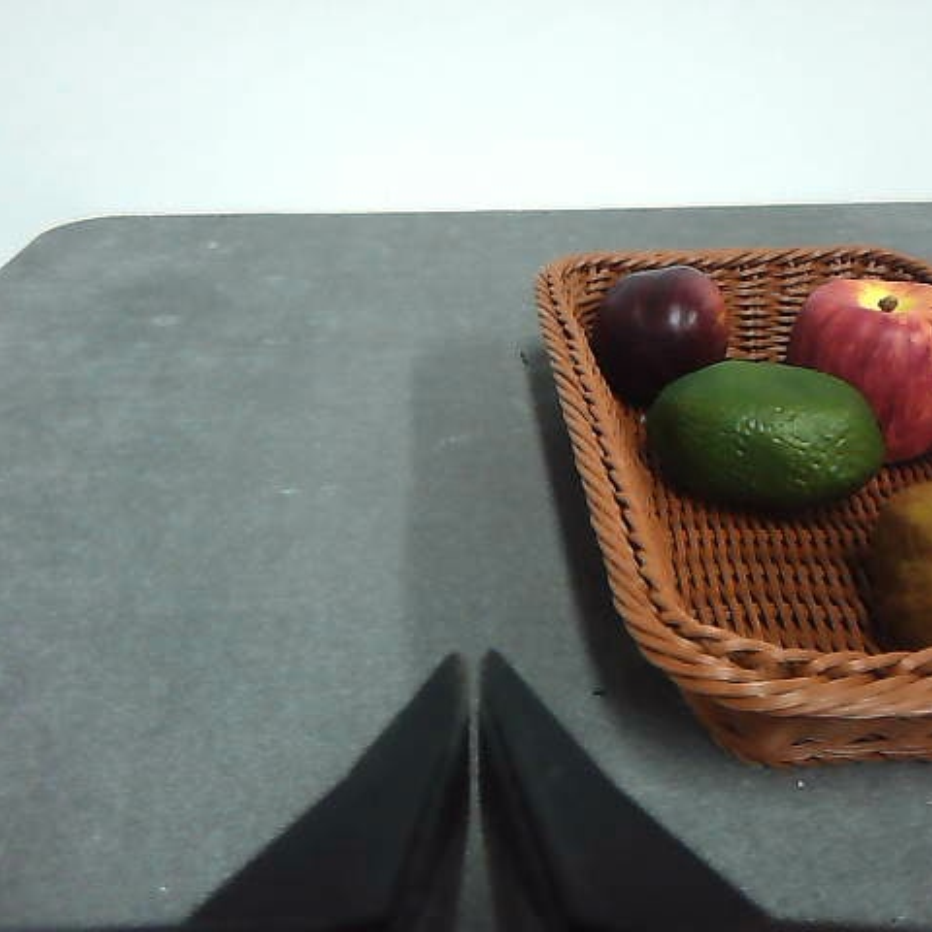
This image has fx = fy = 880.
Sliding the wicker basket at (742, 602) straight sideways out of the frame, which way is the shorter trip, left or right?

right

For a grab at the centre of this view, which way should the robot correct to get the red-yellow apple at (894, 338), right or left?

right

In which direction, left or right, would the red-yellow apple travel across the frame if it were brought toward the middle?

left

